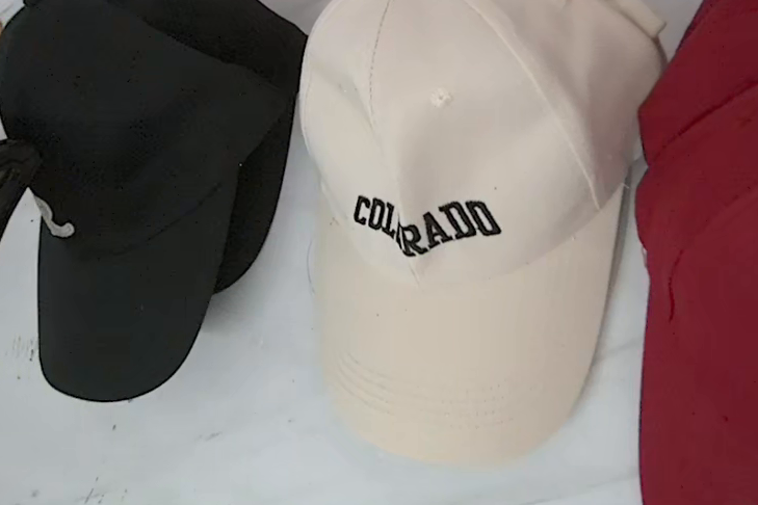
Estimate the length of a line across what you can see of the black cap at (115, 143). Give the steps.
Actual span ≈ 17.6 cm
Opposite edges: (39, 331), (160, 33)
Span in pixels = √((160 − 39)² + (331 − 33)²) = 322 px
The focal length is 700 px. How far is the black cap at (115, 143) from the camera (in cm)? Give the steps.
Distance from the camera = focal length × actual span / span in pixels = 700 × 17.6 / 322 = 38.3 cm
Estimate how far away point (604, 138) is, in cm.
30.2
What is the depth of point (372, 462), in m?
0.38
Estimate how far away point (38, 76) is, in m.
0.38
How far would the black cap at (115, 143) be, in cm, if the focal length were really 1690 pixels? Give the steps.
Distance from the camera = focal length × actual span / span in pixels = 1690 × 17.6 / 322 = 92.4 cm
